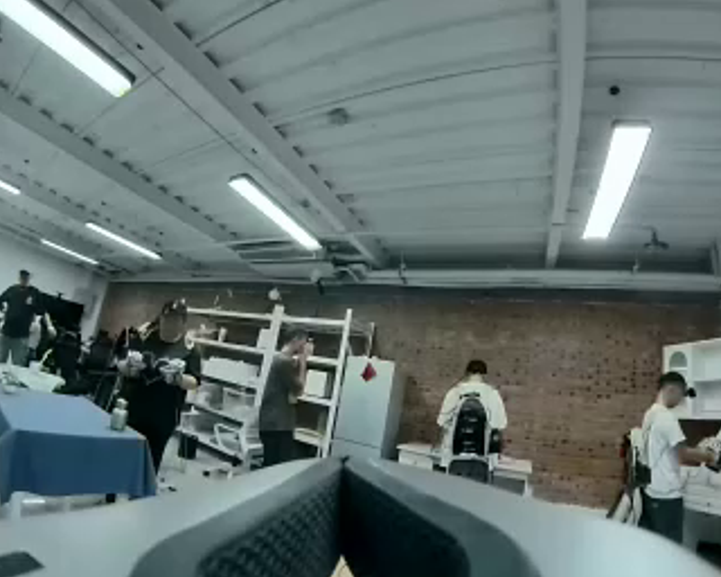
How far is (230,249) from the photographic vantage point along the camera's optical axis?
14.502ft

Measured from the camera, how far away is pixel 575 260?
3343 mm

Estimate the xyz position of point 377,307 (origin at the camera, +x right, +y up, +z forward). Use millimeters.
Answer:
(210, -237, 4204)

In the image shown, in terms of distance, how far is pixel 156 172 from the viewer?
308.2 centimetres

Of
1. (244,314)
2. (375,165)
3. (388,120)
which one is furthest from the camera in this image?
(244,314)

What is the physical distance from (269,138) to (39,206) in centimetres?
467.1

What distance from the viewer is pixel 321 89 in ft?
6.321

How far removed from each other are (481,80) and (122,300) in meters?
6.361

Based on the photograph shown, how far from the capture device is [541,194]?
253.2 cm

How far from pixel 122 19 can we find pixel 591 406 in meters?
4.637

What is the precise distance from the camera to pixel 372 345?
4.064 m

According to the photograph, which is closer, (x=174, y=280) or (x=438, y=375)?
(x=438, y=375)

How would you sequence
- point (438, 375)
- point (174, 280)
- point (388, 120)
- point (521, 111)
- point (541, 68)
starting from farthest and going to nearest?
point (174, 280)
point (438, 375)
point (388, 120)
point (521, 111)
point (541, 68)

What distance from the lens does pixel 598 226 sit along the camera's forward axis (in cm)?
215.0

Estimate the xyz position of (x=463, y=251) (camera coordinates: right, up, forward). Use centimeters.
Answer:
(117.4, 42.7, 380.0)

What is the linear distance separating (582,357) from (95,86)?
490.5 centimetres

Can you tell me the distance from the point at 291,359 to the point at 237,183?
139.8 cm

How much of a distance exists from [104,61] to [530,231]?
11.378 feet

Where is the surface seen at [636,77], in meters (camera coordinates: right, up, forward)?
(1.469, 1.120, 1.353)

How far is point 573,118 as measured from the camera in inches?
60.41

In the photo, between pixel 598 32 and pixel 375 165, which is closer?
pixel 598 32

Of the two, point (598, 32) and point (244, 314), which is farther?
point (244, 314)

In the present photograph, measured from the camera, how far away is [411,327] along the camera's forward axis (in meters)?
3.943
